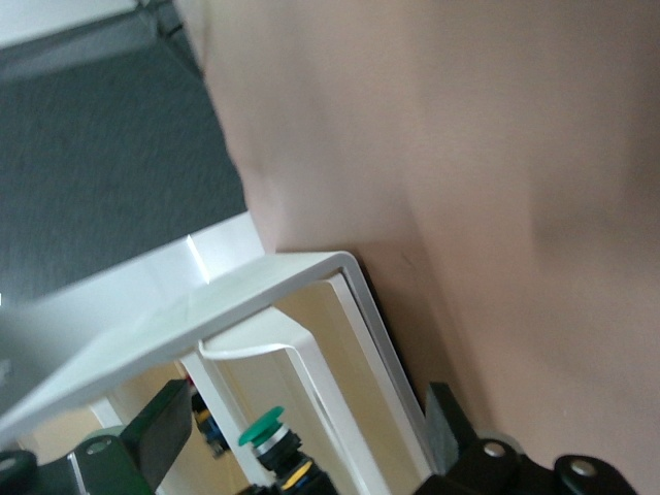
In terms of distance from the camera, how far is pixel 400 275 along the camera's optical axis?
290mm

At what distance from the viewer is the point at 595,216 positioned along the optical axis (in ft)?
0.439

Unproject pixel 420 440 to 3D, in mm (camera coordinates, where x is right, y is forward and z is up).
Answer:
(82, 373, -177)

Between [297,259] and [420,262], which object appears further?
[297,259]

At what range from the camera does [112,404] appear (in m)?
0.288

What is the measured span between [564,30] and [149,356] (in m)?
0.299

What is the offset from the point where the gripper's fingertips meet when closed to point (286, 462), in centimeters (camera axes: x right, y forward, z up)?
(-2.1, 9.6, -7.6)

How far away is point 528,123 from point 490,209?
0.045m

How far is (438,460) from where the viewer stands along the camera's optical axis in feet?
0.436

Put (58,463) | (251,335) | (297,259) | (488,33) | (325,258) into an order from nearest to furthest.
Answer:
(58,463) → (488,33) → (251,335) → (325,258) → (297,259)

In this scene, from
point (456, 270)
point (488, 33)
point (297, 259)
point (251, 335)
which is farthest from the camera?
point (297, 259)

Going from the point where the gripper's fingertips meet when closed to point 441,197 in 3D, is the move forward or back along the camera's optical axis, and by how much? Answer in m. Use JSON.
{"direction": "forward", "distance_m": 0.042}

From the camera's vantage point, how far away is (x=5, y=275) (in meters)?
2.297

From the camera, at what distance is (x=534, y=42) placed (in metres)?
0.127

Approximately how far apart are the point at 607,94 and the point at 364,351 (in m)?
0.282

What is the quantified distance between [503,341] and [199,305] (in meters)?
0.295

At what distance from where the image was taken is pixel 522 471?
0.101 meters

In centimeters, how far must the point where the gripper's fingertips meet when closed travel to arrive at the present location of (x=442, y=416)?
6.0

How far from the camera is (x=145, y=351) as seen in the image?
0.290 meters

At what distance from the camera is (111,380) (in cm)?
28.1

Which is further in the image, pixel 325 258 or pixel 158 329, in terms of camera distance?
pixel 158 329

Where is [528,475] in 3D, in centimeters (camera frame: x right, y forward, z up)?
(5.0, 10.1, -5.7)

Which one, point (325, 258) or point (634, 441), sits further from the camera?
point (325, 258)

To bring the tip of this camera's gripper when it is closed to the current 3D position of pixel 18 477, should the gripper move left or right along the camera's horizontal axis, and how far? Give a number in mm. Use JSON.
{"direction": "left", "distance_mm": 63}

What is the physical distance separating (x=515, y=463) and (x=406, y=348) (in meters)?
0.245

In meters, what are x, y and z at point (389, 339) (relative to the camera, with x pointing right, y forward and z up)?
(0.050, 0.356, -0.078)

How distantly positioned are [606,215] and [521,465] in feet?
0.275
